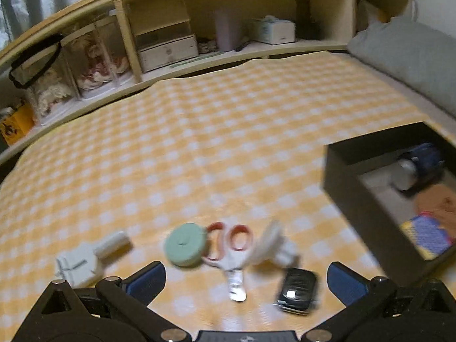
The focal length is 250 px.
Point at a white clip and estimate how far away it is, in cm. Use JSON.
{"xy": [273, 246], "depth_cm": 22.2}
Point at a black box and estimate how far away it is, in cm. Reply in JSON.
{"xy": [359, 197], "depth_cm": 23.0}
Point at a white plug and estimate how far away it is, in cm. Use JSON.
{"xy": [88, 259], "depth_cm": 23.8}
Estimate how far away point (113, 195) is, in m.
0.33
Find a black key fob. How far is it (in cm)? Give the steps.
Pixel: (296, 291)
Edge pixels: (280, 286), (316, 296)
Apparent span = √((316 - 280)² + (296 - 286)²) = 37 px
Physical span ≈ 3.4 cm
Depth = focal length · physical span / apparent span = 250 · 3.4 / 37 = 23.0 cm
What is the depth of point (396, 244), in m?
0.19
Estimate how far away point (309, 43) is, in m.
0.67
